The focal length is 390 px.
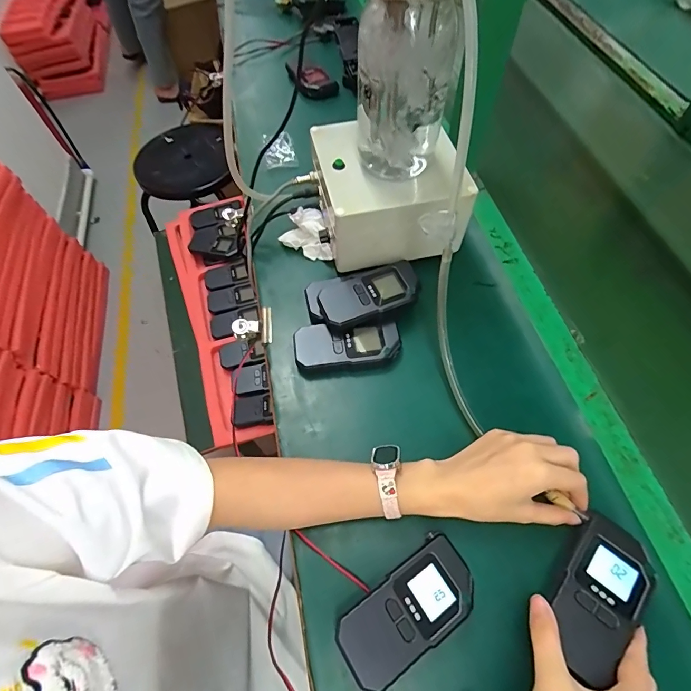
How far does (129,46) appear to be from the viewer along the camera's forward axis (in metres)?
1.522

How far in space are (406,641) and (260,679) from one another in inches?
9.90

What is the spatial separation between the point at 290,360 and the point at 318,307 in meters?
0.069

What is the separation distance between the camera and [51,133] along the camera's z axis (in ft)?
4.419

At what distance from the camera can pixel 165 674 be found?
12.60 inches

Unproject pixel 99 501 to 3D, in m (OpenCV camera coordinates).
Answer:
(-0.156, 0.099, 0.251)

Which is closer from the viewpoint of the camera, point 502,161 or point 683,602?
point 683,602

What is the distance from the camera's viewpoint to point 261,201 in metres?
0.495

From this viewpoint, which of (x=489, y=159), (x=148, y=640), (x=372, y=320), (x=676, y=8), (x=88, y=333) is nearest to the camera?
(x=148, y=640)

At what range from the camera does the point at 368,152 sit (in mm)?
426

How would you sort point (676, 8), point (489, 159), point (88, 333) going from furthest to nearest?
point (88, 333) → point (676, 8) → point (489, 159)

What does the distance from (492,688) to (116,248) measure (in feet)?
5.574

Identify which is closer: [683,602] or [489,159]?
[683,602]

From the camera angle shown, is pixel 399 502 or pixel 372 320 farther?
pixel 372 320

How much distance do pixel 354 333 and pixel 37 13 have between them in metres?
1.675

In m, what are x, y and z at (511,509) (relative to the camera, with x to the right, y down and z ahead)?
(0.138, 0.137, 0.329)

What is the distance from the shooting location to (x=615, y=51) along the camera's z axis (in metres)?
0.726

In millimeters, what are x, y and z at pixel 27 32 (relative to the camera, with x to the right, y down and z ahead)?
(-1067, -1049, 1323)

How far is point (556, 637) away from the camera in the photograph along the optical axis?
0.276 metres

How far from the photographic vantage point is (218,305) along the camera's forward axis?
76.7 centimetres

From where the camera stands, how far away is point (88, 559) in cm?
24.0

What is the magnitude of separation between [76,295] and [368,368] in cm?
116.0

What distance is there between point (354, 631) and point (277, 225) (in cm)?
44.2
